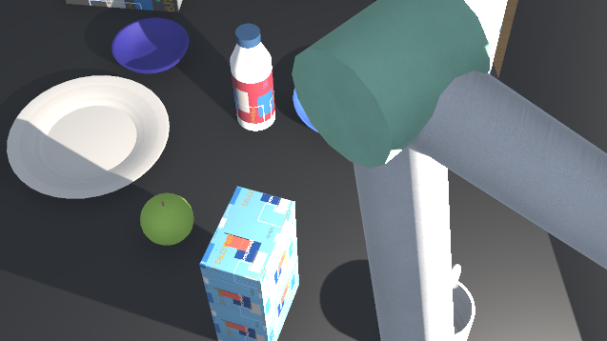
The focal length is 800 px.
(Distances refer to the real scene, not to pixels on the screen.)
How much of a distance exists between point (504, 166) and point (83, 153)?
2.562ft

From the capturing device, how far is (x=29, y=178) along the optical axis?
3.350 ft

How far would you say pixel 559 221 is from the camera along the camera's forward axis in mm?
391

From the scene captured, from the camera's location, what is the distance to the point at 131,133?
3.531 feet

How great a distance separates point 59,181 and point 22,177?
0.151 ft

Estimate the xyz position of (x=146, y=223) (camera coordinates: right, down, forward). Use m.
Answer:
(-0.183, 0.062, 0.939)

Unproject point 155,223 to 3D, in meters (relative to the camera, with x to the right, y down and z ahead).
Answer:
(-0.171, 0.061, 0.933)

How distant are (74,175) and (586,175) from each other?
781mm

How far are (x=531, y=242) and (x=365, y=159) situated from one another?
2.104 ft

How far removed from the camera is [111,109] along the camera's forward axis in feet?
3.620

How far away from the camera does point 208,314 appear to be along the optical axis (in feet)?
3.009

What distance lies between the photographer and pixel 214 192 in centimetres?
102.0

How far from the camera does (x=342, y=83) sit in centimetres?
35.6

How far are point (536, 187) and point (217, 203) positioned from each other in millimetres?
667

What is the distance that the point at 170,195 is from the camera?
95.3 cm

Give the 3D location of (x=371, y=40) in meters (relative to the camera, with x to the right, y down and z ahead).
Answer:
(0.030, -0.058, 0.354)

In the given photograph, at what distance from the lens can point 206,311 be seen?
919 mm

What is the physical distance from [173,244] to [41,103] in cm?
30.3
